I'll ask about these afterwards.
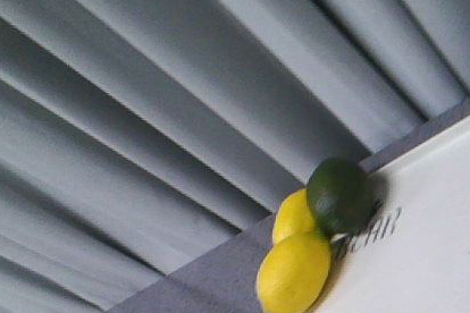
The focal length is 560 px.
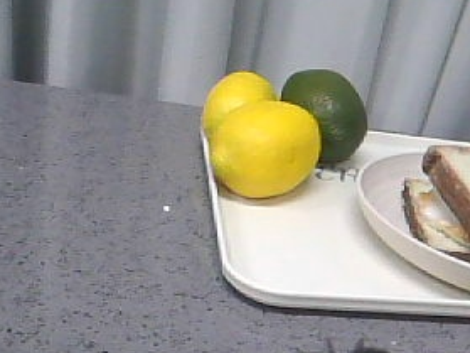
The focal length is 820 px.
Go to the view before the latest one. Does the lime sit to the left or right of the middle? right
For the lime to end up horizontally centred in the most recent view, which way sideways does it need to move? left
